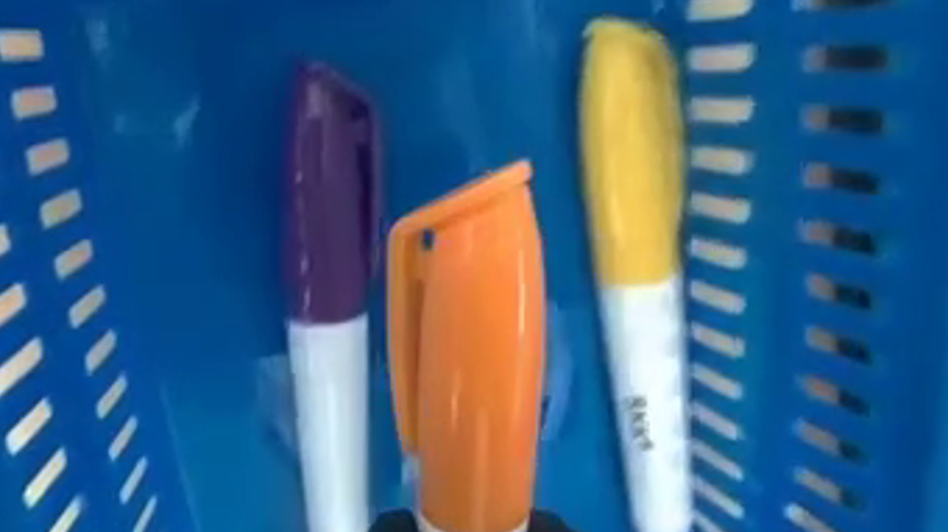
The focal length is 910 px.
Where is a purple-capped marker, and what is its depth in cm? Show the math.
Pixel: (333, 146)
Endpoints: (287, 323), (365, 326)
Apparent span = sqrt((365 - 287)^2 + (326 - 323)^2) = 78 px
Physical span: about 1.2 cm
Distance from the camera = focal length * physical span / apparent span = 910 * 1.2 / 78 = 14.0 cm
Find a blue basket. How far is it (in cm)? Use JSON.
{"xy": [40, 37], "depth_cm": 11.9}
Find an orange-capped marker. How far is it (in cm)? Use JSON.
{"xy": [464, 274], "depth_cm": 8.4}
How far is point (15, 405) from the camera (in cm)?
10.4
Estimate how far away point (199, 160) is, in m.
0.136
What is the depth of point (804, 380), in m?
0.121
